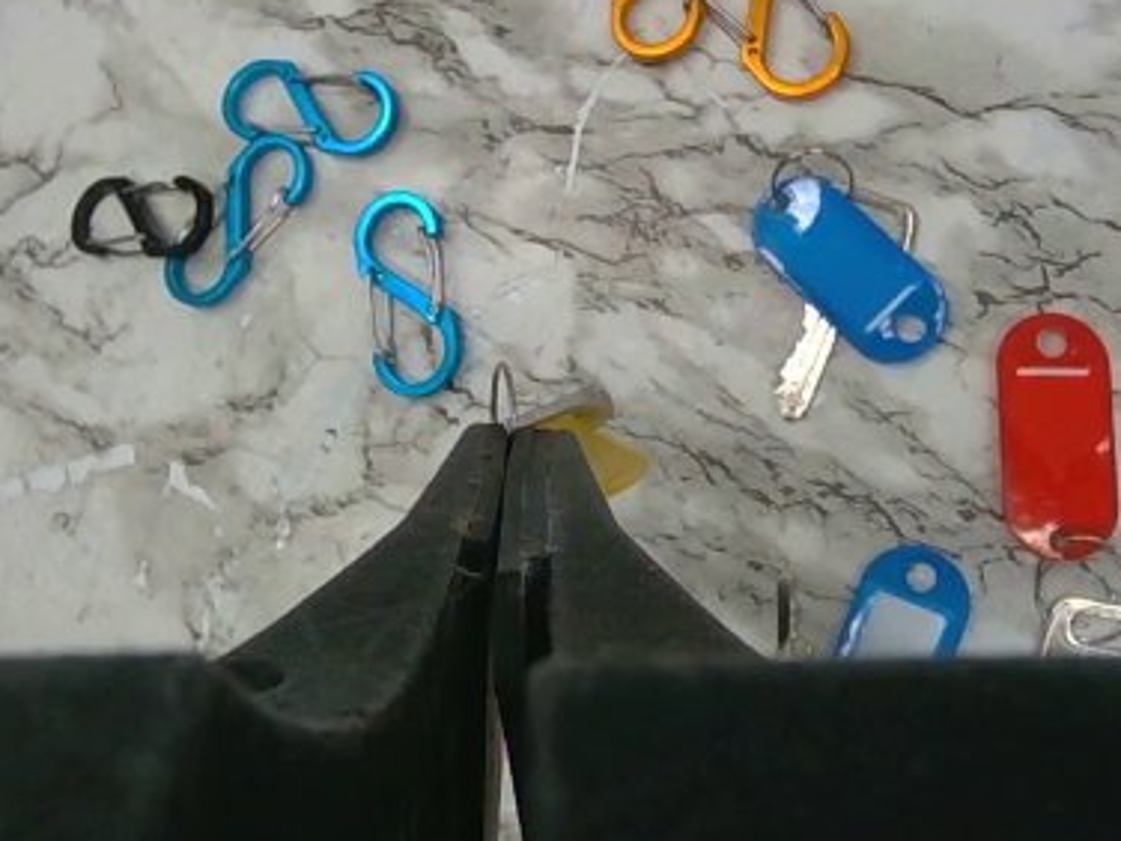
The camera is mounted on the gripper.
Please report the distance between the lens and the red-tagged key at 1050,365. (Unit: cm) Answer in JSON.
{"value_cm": 23.4}
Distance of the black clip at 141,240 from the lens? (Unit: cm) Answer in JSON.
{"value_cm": 31.3}
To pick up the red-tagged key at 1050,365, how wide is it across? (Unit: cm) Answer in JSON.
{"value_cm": 2.1}
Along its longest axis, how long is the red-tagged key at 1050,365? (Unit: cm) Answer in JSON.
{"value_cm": 4.8}
